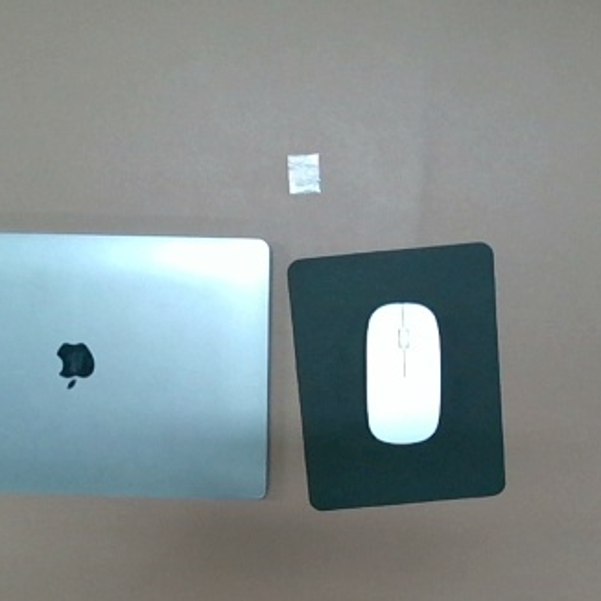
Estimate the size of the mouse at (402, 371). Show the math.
True span: about 11.4 cm
Edge pixels: (402, 303), (402, 443)
Span in the image = 443 - 303 = 140 px
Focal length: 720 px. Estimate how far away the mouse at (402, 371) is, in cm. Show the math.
Depth = focal length * true span / span in the image = 720 * 11.4 / 140 = 58.6 cm
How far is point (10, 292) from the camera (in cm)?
56.6
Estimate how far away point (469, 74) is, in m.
0.54
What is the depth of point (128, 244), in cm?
55.8
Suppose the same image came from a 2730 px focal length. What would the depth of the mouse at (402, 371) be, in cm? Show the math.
Depth = focal length * true span / span in the image = 2730 * 11.4 / 140 = 222.3 cm
